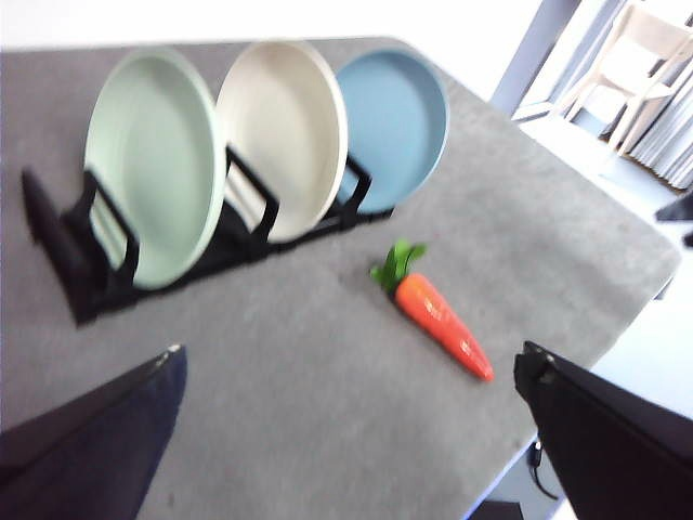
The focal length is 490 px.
side-to-side offset of the green plate at (154, 164) from fingertips
(Unit: mm)
left 188

Looking down from my wrist, is the plate rack at (80, 282) off to my left? Answer yes or no.
yes

In which direction and by how much should the end effector translate sideways to align with the carrot at (440, 313) in mm?
right 94

